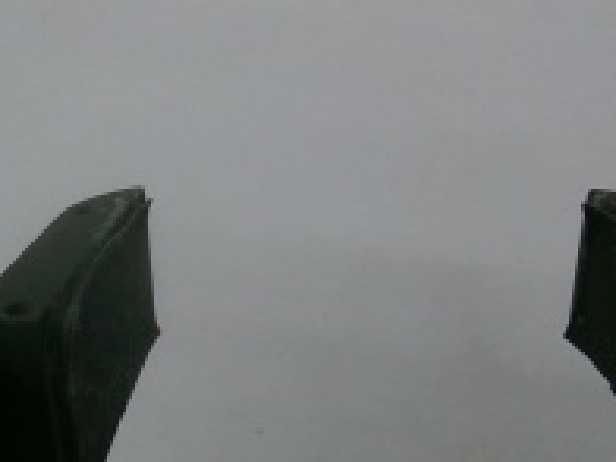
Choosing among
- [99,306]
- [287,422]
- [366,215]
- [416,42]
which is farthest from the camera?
[416,42]

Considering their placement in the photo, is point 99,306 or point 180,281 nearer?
point 99,306

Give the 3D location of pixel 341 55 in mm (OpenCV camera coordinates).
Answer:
(12, -65, 251)

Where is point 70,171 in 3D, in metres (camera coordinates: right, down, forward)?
(-0.076, -0.019, 0.222)

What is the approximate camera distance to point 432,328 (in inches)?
6.59

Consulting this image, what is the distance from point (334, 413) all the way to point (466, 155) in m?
0.093

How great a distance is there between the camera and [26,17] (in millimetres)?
292

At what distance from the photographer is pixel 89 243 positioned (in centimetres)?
8.2

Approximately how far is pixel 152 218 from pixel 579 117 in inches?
5.38

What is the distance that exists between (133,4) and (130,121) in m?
0.081

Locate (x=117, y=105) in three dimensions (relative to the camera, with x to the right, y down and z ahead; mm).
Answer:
(-68, -45, 244)

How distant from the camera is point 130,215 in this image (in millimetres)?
90

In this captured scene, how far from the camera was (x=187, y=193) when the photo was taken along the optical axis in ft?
0.689

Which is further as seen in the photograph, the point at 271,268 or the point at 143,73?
the point at 143,73

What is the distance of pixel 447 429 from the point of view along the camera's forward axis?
150 millimetres

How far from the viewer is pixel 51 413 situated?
0.069 metres

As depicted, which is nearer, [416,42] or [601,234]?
[601,234]

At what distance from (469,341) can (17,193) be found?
0.146 meters

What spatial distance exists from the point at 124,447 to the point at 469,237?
0.335ft

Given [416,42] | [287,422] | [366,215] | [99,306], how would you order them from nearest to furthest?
[99,306]
[287,422]
[366,215]
[416,42]

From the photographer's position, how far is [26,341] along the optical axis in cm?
6.7

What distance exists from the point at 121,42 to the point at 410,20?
11.4cm

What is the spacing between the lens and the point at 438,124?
22.0 cm
